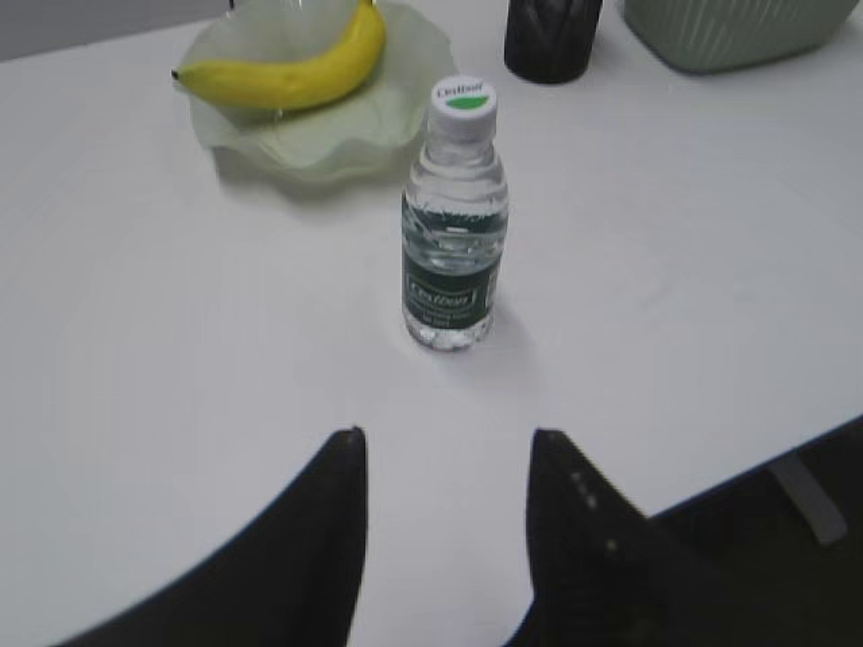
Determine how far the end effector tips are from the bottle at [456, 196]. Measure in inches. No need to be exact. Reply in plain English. The gap is 9in.
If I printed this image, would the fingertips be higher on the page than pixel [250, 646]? Yes.
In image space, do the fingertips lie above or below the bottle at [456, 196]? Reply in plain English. In the camera image, the fingertips are below the bottle at [456, 196].
